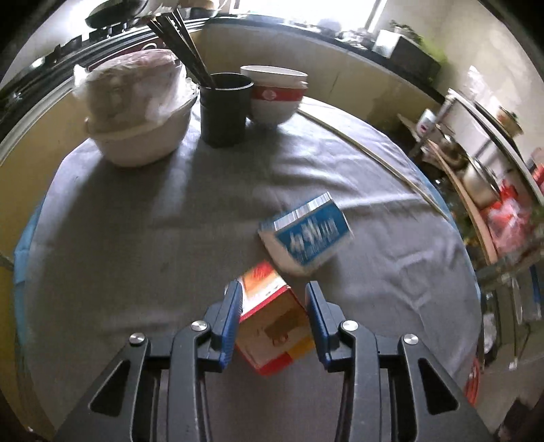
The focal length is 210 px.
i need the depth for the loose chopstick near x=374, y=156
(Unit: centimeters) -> 39.0 cm
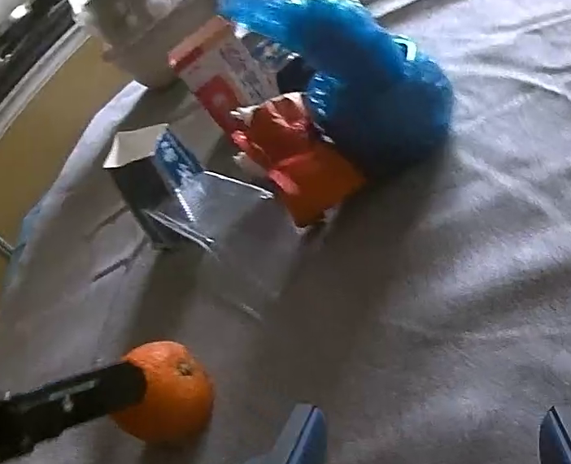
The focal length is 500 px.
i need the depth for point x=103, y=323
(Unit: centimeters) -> 33.0 cm
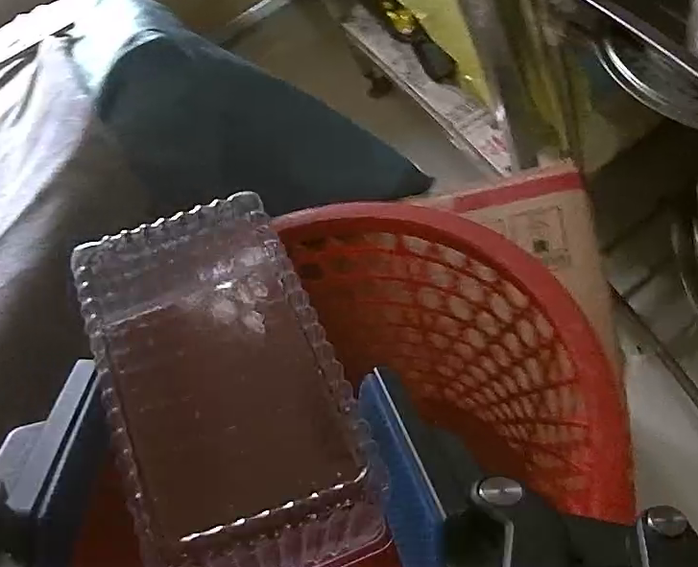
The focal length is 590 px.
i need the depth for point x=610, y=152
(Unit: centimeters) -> 64.5 cm
